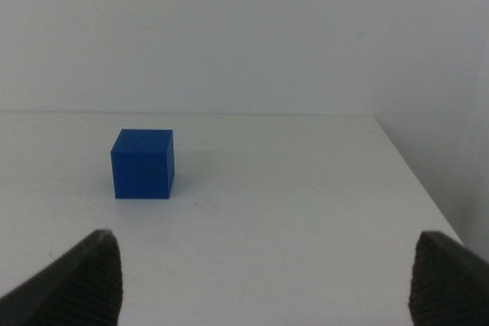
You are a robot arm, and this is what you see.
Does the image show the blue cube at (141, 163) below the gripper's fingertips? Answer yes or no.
No
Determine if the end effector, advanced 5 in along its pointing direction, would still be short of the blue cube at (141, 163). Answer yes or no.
Yes
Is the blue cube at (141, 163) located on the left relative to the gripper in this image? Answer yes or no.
Yes
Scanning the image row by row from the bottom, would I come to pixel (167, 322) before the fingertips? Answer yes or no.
Yes
